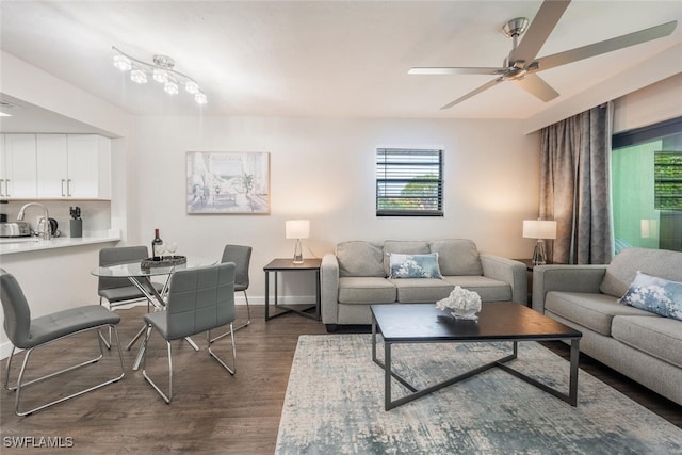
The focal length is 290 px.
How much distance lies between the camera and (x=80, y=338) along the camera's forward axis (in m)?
2.76

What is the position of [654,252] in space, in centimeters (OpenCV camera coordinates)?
(263, 21, 244)

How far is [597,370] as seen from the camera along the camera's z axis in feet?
7.26

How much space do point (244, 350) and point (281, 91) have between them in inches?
99.0

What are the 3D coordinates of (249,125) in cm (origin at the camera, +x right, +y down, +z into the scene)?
(-118, -132, 376)

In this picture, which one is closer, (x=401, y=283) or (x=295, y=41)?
(x=295, y=41)

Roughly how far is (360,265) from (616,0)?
112 inches

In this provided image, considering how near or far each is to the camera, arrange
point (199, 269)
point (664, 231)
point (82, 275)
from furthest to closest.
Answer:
point (82, 275)
point (664, 231)
point (199, 269)

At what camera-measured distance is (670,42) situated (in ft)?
7.14

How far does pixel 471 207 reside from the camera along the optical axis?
390 centimetres

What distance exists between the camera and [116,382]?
207cm

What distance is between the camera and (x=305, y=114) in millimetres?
3691

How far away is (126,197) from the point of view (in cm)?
358

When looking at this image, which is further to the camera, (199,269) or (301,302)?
(301,302)

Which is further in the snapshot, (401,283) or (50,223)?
(50,223)

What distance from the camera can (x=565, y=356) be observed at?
2.41 metres

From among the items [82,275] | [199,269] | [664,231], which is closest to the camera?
[199,269]

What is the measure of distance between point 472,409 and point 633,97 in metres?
3.19

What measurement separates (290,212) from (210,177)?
1113 millimetres

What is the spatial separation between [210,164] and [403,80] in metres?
2.54

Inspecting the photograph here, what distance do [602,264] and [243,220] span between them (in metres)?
4.04

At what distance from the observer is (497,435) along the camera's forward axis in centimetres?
156

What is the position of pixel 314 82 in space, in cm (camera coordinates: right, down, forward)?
(-25, -138, 278)
